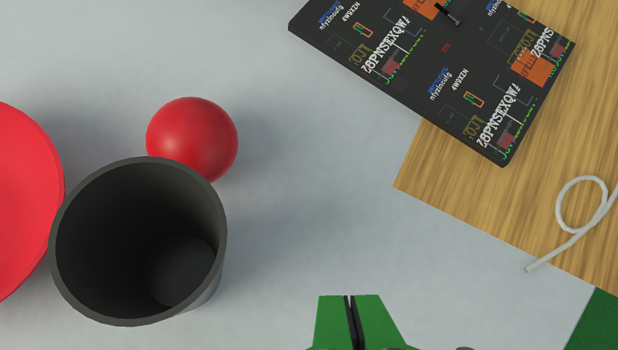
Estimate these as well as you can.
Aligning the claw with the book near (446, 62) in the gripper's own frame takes 9.5 centimetres right and 11.4 centimetres up.
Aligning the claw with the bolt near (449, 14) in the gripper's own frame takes 10.1 centimetres right and 15.5 centimetres up.
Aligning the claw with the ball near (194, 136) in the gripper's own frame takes 8.1 centimetres left and 5.6 centimetres up.
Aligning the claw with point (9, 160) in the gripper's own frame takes 21.1 centimetres left and 4.0 centimetres up.
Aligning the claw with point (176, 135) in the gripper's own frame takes 9.0 centimetres left and 5.7 centimetres up.
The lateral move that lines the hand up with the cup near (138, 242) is 11.5 centimetres left.
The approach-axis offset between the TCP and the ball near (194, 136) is 12.1 centimetres.
